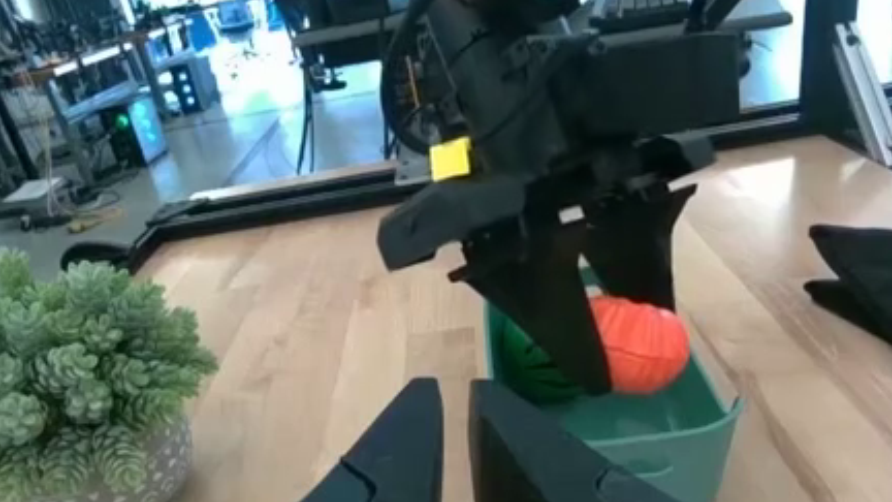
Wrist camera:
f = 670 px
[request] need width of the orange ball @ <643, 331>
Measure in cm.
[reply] 3.3 centimeters
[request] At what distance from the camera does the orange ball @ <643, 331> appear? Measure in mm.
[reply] 259 millimeters
